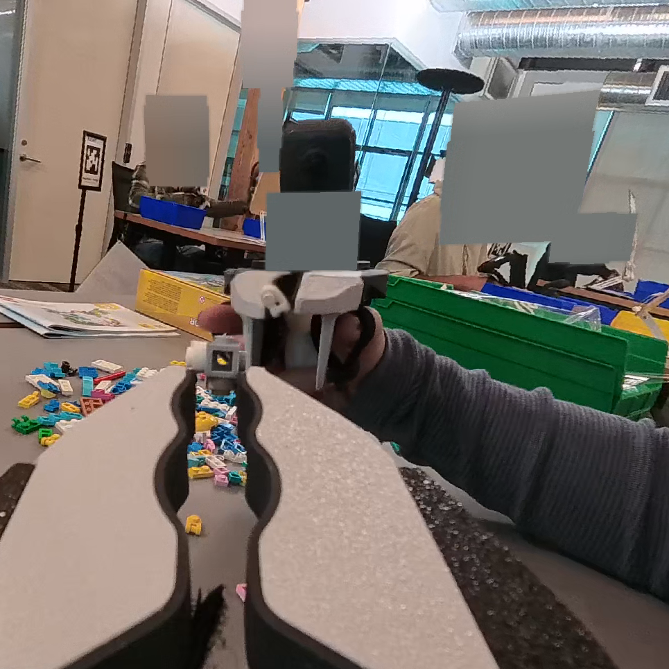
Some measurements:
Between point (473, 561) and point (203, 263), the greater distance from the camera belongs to point (203, 263).
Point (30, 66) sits 3.77 m from the camera.
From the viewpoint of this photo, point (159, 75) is 4.69 m away.
